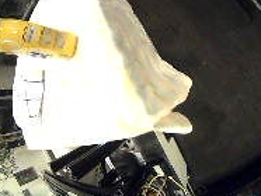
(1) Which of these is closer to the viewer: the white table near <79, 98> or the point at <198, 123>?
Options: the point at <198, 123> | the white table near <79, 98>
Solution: the white table near <79, 98>
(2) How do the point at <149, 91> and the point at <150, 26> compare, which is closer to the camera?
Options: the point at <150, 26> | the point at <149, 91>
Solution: the point at <149, 91>
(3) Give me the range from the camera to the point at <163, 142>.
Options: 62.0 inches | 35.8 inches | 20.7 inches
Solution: 20.7 inches
